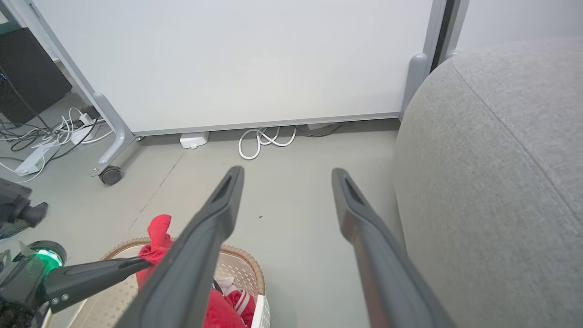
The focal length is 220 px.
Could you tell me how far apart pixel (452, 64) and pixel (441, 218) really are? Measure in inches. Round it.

Approx. 8in.

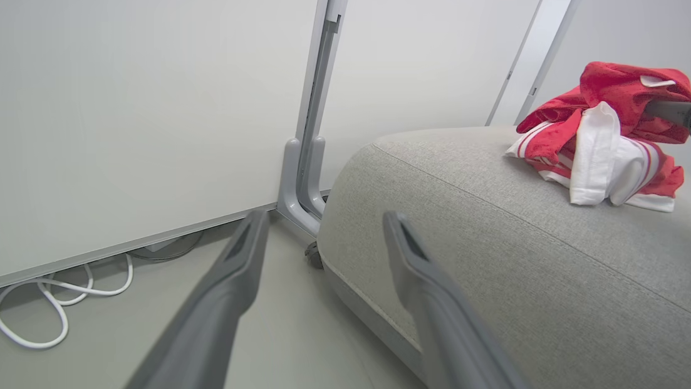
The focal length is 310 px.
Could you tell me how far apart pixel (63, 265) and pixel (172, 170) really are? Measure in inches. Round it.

Approx. 9in.

